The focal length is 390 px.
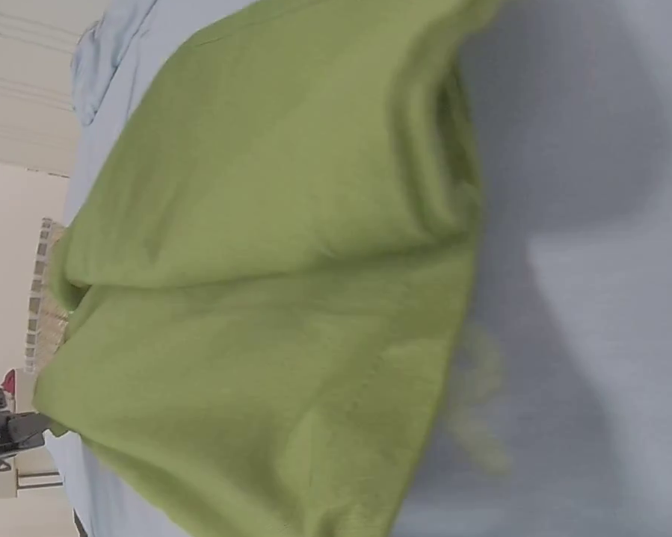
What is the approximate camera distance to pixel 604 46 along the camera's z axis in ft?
0.246

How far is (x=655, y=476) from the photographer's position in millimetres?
53

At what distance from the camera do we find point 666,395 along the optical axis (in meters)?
0.056

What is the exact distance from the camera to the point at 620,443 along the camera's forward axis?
6.0cm

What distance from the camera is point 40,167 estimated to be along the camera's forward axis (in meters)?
1.996

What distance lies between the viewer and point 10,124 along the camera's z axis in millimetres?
1583

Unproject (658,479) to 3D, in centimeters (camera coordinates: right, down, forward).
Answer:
(6.1, 3.5, 5.2)

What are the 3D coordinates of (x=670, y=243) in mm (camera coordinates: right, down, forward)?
(63, -8, 61)

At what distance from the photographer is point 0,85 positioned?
1.333 metres

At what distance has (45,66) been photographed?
132.0cm

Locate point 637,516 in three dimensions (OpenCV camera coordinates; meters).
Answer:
(0.059, 0.043, 0.053)

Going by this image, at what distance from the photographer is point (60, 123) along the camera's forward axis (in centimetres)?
167.9
